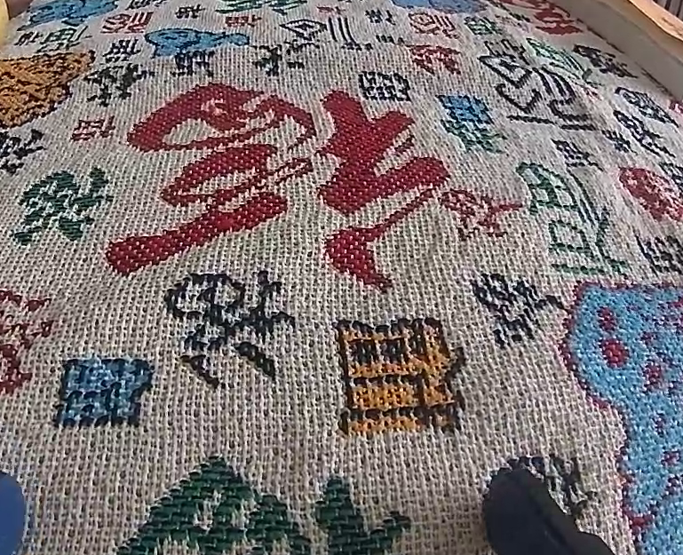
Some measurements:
[request] How far is point (119, 34) from where the picture was taken?
1: 3.8 in
2: 11.2 in
3: 6.5 in
[reply] 2: 11.2 in
[request] What's the camera's distance to point (113, 4)?
1: 28.2 in
2: 13.1 in
3: 19.2 in
[reply] 2: 13.1 in
[request] Let me know the depth of point (173, 286).
1: 5.8 in
2: 8.5 in
3: 12.5 in
4: 4.0 in
[reply] 1: 5.8 in
[request] Looking at this photo, what's the depth of point (392, 388)?
1: 5.3 in
2: 7.8 in
[reply] 1: 5.3 in
